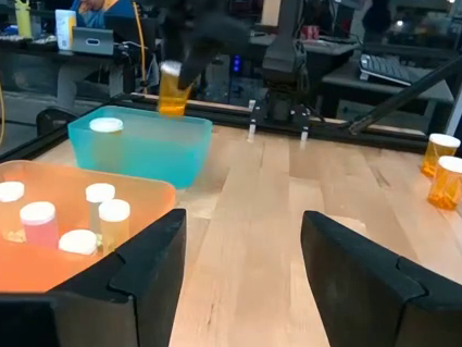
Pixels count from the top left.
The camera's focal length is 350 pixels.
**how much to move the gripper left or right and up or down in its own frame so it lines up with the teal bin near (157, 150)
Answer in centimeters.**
Left by 8.5 cm and down by 8.1 cm.

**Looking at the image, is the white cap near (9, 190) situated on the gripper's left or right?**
Left.

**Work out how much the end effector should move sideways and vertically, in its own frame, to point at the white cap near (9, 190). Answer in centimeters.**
Left by 19.8 cm and down by 7.4 cm.

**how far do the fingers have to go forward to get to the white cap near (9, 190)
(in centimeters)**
Approximately 19.6 cm.

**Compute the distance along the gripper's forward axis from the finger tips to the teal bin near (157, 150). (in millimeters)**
Approximately 341 mm.

